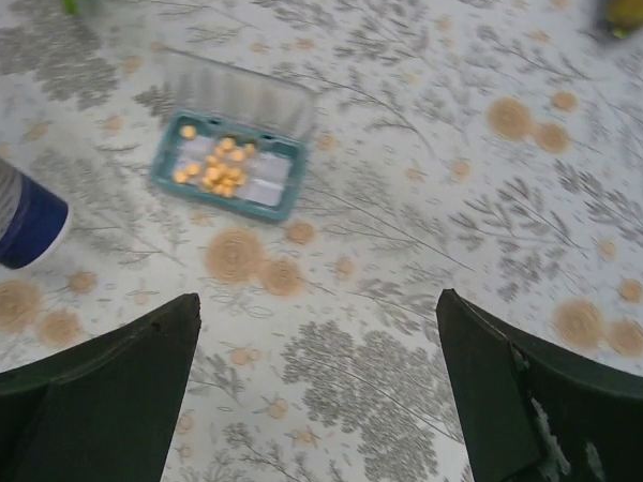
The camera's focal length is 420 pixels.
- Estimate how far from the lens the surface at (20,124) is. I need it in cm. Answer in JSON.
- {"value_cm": 35.0}
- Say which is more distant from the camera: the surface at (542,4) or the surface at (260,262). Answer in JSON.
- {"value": "surface at (542,4)"}
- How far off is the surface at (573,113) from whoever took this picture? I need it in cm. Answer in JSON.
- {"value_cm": 37.2}
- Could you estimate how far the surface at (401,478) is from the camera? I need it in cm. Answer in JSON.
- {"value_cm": 30.2}
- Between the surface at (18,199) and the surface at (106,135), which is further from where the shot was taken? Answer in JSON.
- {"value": "surface at (106,135)"}
